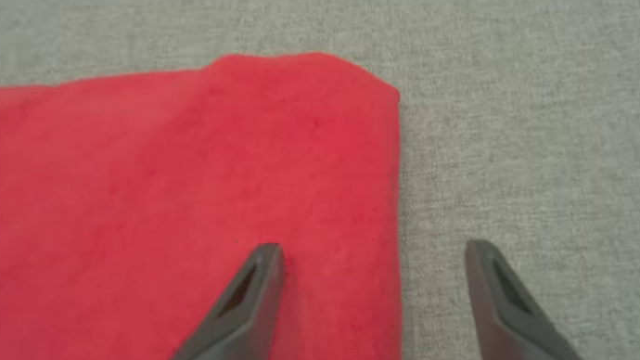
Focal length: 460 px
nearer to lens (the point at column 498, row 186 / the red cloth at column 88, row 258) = The red cloth at column 88, row 258
